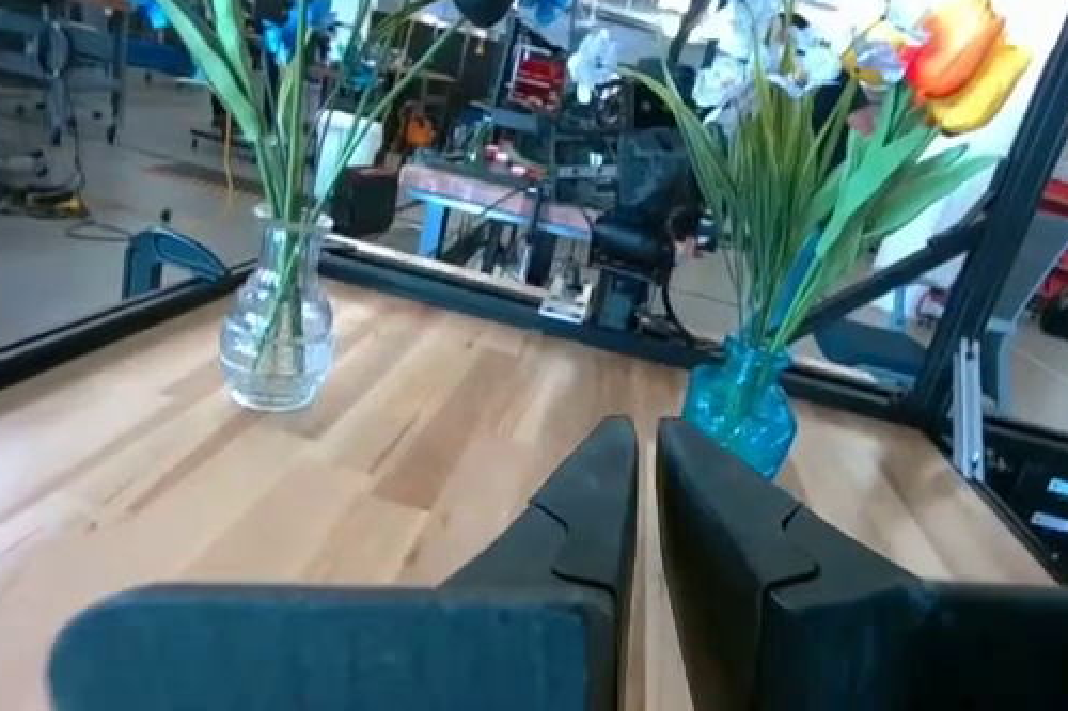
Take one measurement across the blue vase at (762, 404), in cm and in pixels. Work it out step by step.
Real size ≈ 7.0 cm
Endpoints: (708, 365), (796, 429)
Size in the image = √((796 - 708)² + (429 - 365)²) = 109 px
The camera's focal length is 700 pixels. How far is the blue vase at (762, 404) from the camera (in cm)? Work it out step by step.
Distance from the camera = focal length · real size / size in the image = 700 · 7.0 / 109 = 45.0 cm
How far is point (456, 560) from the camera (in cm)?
37.5
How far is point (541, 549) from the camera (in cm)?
6.4
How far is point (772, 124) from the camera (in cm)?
35.6
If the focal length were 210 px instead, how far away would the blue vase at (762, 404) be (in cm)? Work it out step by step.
Distance from the camera = focal length · real size / size in the image = 210 · 7.0 / 109 = 13.5 cm
